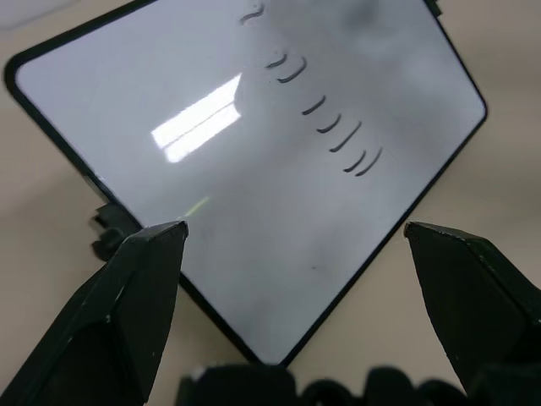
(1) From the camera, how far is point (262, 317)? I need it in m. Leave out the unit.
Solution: 0.159
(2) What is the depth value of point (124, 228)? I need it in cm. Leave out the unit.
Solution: 13.7
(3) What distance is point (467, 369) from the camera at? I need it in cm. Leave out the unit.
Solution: 7.3
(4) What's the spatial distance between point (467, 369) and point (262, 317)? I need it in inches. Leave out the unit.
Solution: 3.9
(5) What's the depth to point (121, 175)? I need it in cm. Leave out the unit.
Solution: 14.3
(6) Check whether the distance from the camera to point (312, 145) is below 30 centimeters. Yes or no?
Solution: yes
